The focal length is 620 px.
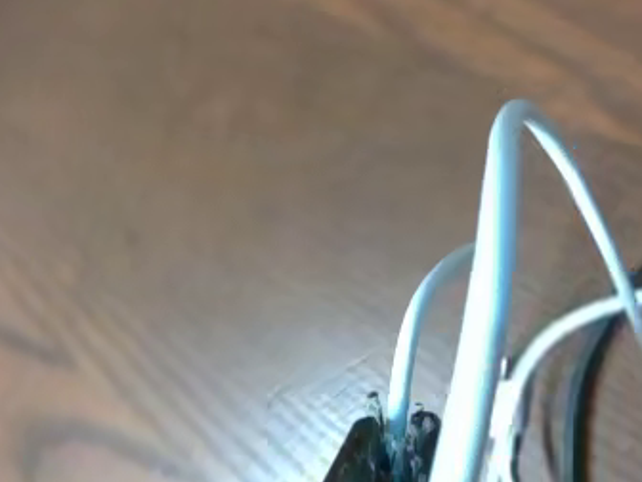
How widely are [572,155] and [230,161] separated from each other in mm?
132

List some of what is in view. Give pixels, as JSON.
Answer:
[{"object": "white cable", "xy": [480, 289]}]

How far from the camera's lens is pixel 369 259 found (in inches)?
8.63

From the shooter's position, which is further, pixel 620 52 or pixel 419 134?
pixel 419 134

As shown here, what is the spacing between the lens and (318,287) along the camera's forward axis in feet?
0.745

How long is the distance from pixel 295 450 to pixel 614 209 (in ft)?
0.446

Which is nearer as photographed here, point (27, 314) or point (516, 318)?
point (516, 318)

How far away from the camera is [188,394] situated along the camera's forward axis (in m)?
0.247

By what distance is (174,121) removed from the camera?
0.271 metres

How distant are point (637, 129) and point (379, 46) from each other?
0.097 metres

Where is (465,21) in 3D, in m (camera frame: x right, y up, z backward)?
(0.051, 0.077, -0.215)

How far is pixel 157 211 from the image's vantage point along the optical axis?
0.268 metres

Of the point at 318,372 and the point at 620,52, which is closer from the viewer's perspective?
the point at 620,52

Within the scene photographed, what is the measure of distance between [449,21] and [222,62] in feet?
0.320

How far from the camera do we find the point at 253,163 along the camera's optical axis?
0.249m

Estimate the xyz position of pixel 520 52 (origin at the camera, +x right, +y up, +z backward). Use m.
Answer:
(0.068, 0.064, -0.204)

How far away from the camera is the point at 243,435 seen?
0.233 m

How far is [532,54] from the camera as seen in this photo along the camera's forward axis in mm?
202
